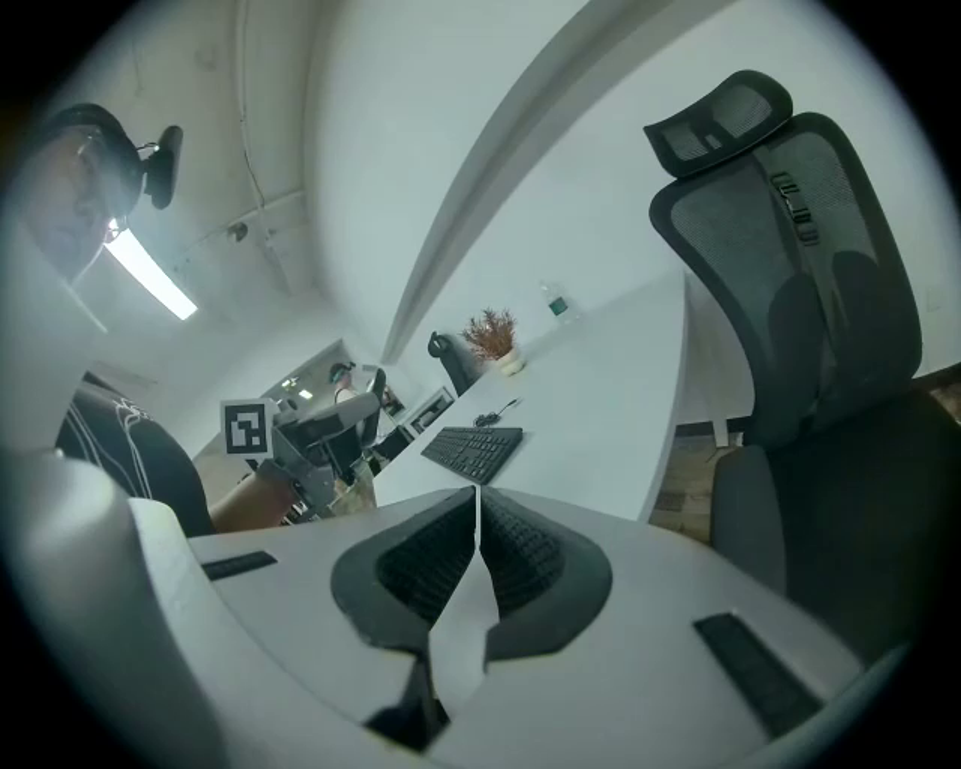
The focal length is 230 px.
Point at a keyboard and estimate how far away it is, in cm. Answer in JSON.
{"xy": [475, 452], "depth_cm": 45.4}
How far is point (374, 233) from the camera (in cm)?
121.8
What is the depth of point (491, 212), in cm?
84.9
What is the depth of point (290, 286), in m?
2.434
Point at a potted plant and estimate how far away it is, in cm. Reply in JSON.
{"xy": [488, 335], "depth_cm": 79.9}
